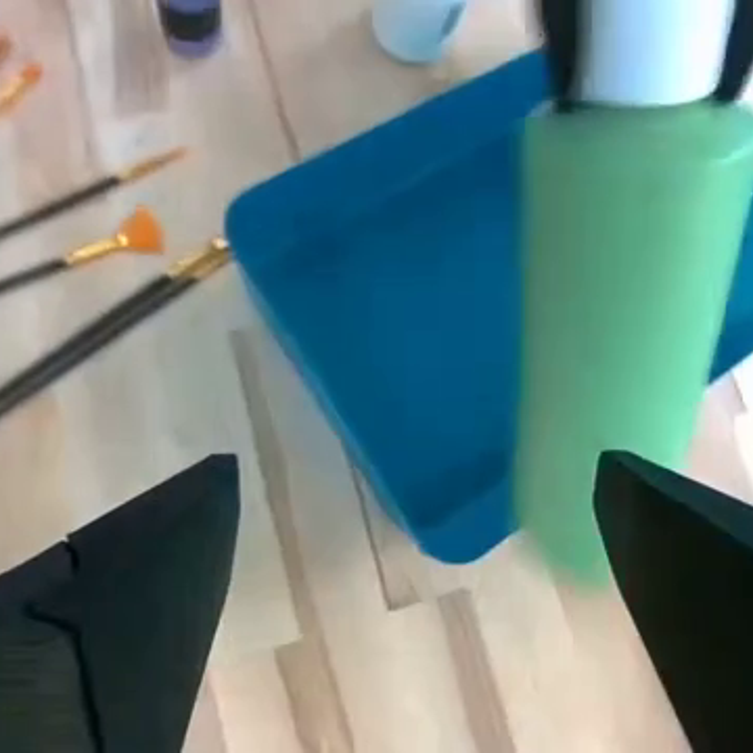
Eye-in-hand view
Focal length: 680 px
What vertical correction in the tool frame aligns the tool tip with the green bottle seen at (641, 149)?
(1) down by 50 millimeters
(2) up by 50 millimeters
2
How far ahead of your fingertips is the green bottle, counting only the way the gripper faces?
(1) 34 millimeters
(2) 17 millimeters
1
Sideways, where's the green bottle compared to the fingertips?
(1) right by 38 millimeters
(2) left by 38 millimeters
1
